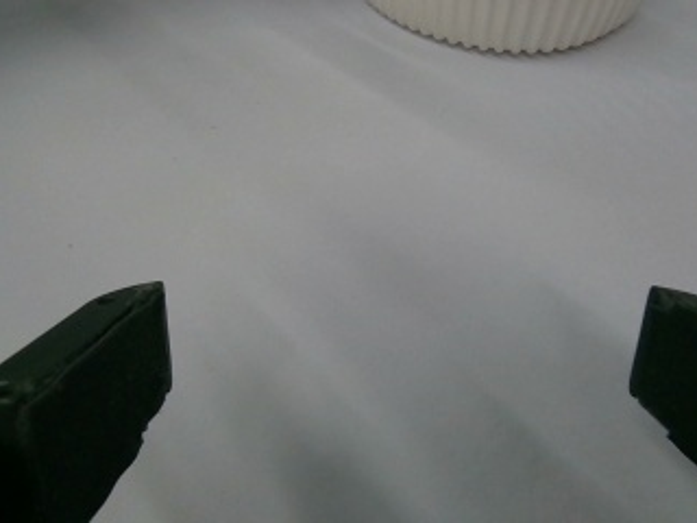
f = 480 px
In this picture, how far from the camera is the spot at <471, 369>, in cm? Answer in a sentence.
In camera coordinates, the spot at <471, 369> has a depth of 12.6 centimeters.
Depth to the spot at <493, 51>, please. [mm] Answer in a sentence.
In camera coordinates, the spot at <493, 51> has a depth of 212 millimeters.
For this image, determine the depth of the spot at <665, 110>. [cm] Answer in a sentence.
The range from the camera to the spot at <665, 110> is 18.0 centimeters.
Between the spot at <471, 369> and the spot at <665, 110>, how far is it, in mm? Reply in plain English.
Straight-line distance, the spot at <665, 110> to the spot at <471, 369>: 135 millimeters.
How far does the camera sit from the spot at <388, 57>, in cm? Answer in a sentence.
Measured from the camera, the spot at <388, 57> is 21.6 centimeters away.
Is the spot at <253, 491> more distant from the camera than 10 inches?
No.
